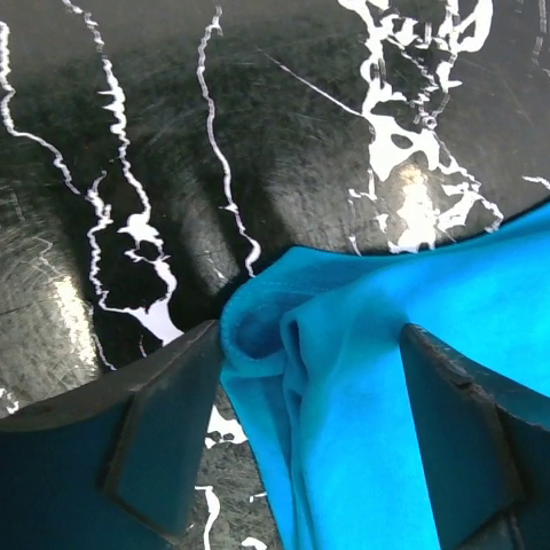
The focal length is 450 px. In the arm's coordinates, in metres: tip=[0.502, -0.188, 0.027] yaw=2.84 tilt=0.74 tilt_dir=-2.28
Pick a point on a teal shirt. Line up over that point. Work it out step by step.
Teal shirt: at (337, 379)
Where the gripper would land: (309, 337)
Offset right in the image ≈ 0.006 m
Offset up in the image ≈ -0.012 m
Image right, in the arm's axes = (cos(yaw), sin(yaw)) = (cos(2.84), sin(2.84)) = (-0.955, 0.297)
Image up, in the arm's axes = (-sin(yaw), cos(yaw)) = (-0.297, -0.955)
Move = offset right × image right + offset up × image up = 0.006 × (-0.955, 0.297) + (-0.012) × (-0.297, -0.955) = (-0.002, 0.013) m
New position = tip + move = (0.502, -0.188) + (-0.002, 0.013) = (0.500, -0.175) m
Length of the move = √((-0.002)² + 0.013²) = 0.013 m
Already lined up (within 0.02 m)? 0.013 < 0.02, so yes
